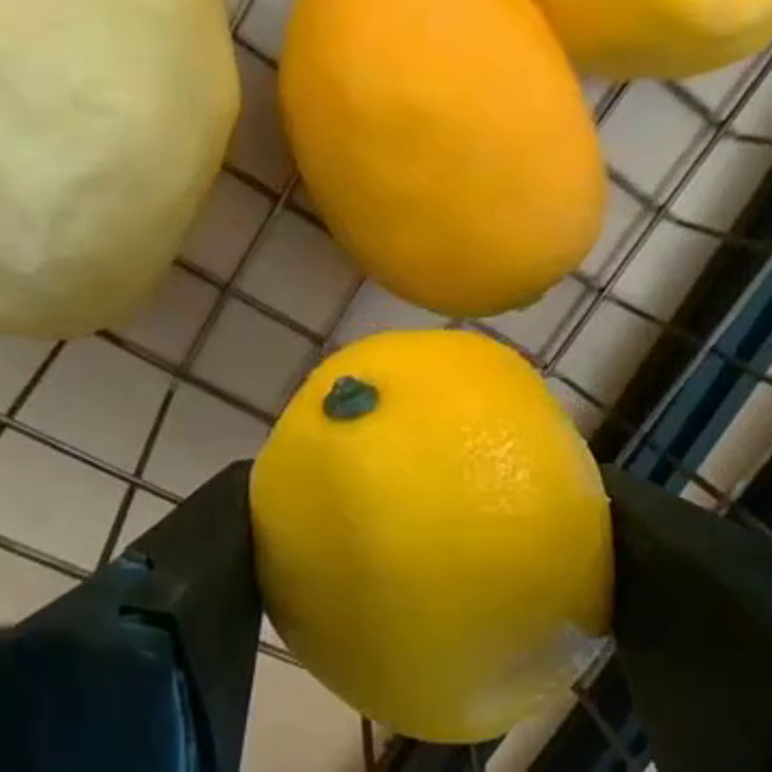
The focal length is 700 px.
Operator: Poking the yellow lemon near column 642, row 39 so it moves toward the image's vertical centre line: right or left side?
Robot: right
Operator: Applying a synthetic depth-of-field filter focused right near the lens, which would lose more detail, the yellow lemon or the yellow fruit near column 427, row 496?
Robot: the yellow lemon
Operator: Pushing the yellow lemon from its left side in the image, would it travel toward the middle or the edge of the photo?
Robot: the edge
Operator: Is `depth(the yellow lemon) - depth(the yellow fruit near column 427, row 496)` positive or negative?
Robot: positive
